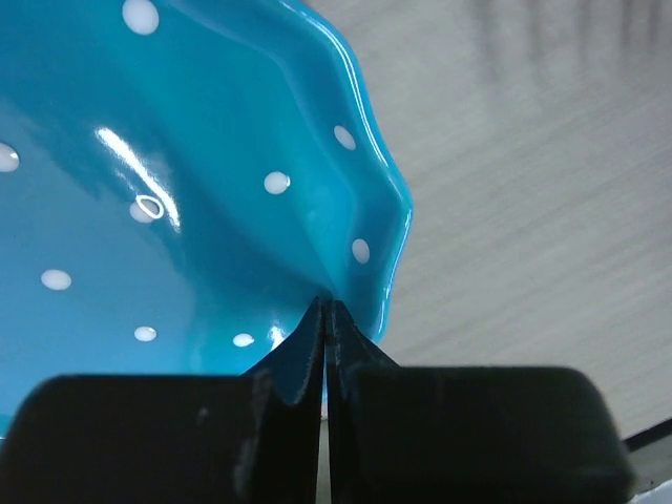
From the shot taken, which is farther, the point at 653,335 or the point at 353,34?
the point at 653,335

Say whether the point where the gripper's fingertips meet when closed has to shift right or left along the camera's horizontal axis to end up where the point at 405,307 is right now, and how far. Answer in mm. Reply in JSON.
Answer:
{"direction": "right", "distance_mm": 33}

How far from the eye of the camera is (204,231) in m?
0.13

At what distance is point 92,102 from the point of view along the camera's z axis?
0.10 meters

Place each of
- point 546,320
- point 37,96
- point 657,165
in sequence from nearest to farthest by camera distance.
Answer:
point 37,96 < point 657,165 < point 546,320

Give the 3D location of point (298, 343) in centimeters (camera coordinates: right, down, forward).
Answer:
(-0.9, 2.1, 9.9)

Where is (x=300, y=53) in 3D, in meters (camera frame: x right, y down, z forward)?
(-0.009, -0.051, 0.104)

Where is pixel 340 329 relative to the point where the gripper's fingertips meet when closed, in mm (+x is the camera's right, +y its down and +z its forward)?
(4, 2, -40)

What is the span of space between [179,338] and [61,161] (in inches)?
2.86

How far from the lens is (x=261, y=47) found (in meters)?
0.10

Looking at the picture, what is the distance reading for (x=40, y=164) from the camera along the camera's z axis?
0.352 ft

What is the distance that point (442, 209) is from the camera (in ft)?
0.50

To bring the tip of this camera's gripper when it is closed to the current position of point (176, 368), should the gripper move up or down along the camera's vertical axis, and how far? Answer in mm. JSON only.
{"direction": "down", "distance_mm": 26}

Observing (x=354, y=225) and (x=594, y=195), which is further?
(x=594, y=195)

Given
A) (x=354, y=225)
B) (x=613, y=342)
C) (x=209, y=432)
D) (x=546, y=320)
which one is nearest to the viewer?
(x=209, y=432)

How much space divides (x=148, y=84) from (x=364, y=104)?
0.183ft

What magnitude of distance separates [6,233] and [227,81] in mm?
77

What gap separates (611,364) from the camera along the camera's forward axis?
25.6cm

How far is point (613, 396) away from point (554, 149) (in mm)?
225

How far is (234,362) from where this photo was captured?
164 millimetres

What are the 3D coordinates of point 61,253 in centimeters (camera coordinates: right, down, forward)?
(-8.3, 0.0, 12.4)

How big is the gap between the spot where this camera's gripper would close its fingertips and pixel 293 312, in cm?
1.3

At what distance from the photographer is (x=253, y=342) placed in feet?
0.52

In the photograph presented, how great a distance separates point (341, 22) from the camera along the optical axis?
0.11m

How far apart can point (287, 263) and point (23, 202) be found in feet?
0.25

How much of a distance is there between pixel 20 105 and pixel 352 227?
9.4 cm

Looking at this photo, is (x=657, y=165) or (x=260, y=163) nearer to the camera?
(x=260, y=163)
